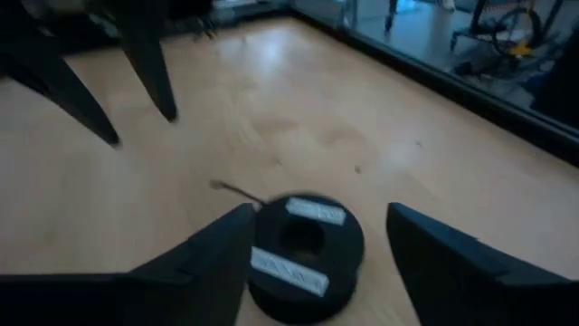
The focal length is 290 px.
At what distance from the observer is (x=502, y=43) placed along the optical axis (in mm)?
2264

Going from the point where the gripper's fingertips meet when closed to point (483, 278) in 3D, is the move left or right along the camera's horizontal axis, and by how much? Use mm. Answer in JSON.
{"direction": "right", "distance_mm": 28}

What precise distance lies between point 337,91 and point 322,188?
0.161 meters

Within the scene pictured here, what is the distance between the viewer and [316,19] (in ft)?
1.708

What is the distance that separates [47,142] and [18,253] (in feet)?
0.447

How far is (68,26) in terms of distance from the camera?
43.7cm

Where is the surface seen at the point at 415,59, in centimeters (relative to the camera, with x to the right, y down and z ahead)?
(16.0, -13.6, 37.9)

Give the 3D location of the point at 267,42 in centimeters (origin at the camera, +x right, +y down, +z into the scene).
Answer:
(-4.1, -20.1, 48.3)

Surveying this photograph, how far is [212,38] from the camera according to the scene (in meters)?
0.499

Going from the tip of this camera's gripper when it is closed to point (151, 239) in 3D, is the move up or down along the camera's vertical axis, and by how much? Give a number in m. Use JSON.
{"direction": "down", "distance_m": 0.034}

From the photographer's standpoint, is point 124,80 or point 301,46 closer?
point 124,80

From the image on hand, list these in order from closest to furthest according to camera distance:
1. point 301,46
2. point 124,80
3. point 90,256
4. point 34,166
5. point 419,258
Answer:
point 419,258
point 90,256
point 34,166
point 124,80
point 301,46

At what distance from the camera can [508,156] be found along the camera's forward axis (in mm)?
258

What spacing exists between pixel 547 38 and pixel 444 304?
3.070 metres

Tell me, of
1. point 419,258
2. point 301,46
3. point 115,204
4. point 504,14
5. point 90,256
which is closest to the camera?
point 419,258

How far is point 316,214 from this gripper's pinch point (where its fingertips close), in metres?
0.062

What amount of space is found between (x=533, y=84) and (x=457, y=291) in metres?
2.493

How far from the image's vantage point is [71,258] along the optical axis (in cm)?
19.2

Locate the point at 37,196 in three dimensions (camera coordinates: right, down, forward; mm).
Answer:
(-206, 26, 235)

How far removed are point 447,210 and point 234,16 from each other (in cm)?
48.3

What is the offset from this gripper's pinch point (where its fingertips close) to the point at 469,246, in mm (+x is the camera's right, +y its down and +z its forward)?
(32, 1, -39)

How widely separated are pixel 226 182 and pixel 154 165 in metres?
0.072

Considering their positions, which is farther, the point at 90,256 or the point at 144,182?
the point at 144,182

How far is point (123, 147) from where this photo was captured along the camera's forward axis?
28.1 cm

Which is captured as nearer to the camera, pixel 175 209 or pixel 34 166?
pixel 175 209

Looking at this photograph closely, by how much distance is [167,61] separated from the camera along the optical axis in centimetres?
43.3

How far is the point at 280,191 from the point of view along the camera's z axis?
23.3cm
